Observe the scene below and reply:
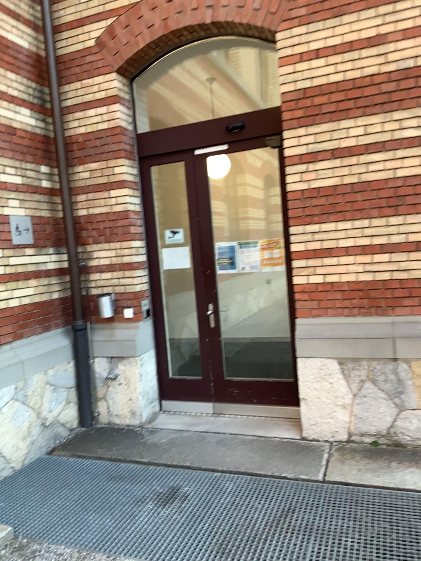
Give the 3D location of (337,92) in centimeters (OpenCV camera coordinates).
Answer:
(100, -143, 364)

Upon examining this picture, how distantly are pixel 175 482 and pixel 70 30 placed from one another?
4118 mm

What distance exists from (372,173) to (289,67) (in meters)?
1.09

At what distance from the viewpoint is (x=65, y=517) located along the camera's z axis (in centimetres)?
300

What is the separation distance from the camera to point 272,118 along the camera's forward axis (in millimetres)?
4098

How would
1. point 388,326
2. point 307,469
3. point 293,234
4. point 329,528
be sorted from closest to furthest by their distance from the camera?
point 329,528, point 307,469, point 388,326, point 293,234

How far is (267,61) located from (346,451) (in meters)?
3.90

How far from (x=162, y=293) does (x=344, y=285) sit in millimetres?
1875

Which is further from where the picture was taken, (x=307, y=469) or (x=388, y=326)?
(x=388, y=326)

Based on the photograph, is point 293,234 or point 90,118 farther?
point 90,118

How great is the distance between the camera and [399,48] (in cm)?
346

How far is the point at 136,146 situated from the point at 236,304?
5.99ft

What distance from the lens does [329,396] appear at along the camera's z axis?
378 centimetres

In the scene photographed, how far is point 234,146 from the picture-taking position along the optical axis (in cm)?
427

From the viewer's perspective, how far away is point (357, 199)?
144 inches

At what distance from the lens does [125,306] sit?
4.53 meters

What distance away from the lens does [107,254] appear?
449 cm

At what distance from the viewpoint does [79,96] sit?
14.7 feet

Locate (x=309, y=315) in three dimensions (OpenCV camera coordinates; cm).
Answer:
(83, 34, 387)

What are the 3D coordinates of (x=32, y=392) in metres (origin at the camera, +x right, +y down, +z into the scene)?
(-1.52, 1.02, 4.02)

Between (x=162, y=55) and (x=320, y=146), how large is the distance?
177 centimetres

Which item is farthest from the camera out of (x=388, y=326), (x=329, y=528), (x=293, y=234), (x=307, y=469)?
(x=293, y=234)

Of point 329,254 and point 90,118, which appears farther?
point 90,118
